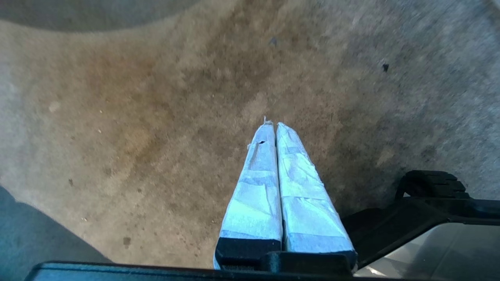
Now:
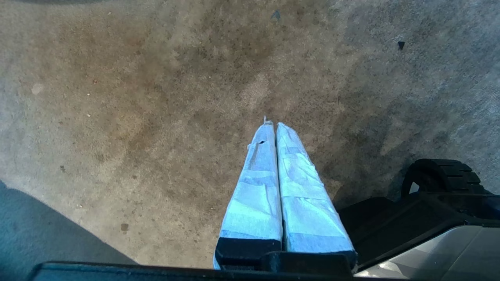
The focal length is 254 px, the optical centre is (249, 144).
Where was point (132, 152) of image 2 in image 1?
[138, 166]
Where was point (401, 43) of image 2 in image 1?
[386, 66]
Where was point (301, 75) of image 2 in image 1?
[296, 94]
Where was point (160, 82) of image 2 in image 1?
[168, 101]
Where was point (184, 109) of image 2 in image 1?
[189, 125]
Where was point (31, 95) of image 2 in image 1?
[48, 112]
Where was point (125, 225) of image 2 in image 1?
[128, 239]
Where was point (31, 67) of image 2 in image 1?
[50, 87]
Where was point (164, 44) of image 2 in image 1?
[172, 67]
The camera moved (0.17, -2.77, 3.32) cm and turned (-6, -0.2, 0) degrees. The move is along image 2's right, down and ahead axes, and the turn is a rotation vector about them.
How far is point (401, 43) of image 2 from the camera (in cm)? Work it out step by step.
Match in image 1: (386, 66)
Lens distortion: small
Corrected for the turn = (386, 66) rotated by (6, 0.2, 0) degrees = (393, 36)
Disparity in x = 393 − 401 = -8 px, too small to triangulate
Estimated depth ≈ 45.9 cm
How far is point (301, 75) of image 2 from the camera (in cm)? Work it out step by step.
Match in image 1: (296, 94)
Lens distortion: small
Corrected for the turn = (296, 94) rotated by (6, 0.2, 0) degrees = (298, 66)
Disparity in y = 66 − 75 = -9 px, too small to triangulate
Estimated depth ≈ 48.3 cm
